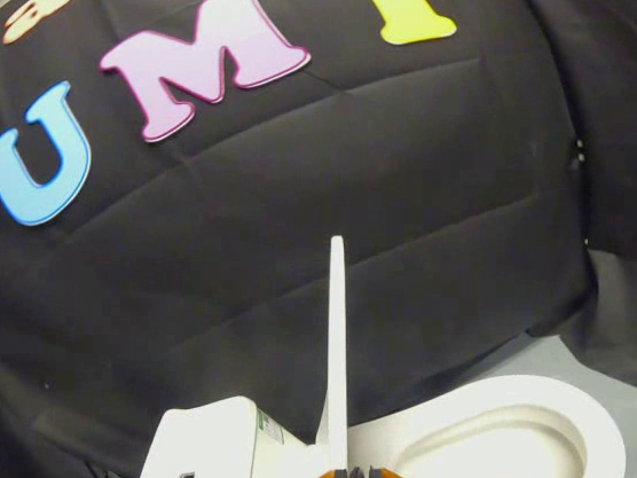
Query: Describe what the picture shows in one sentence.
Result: A tilted view shows colourful cut-out letters on a black cloth backdrop, with white plastic-looking objects and a thin upright white piece in front of it.
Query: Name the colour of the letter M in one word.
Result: Pink
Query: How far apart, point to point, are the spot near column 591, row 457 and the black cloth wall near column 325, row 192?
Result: Best guess: 73.8 centimetres.
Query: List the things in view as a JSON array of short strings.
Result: ["black cloth backdrop", "blue letter U", "pink letter M", "partly visible yellow letter", "partly visible orange-brown shape", "thin upright white piece", "white box-like object", "white rounded object with a recess", "grey surface"]
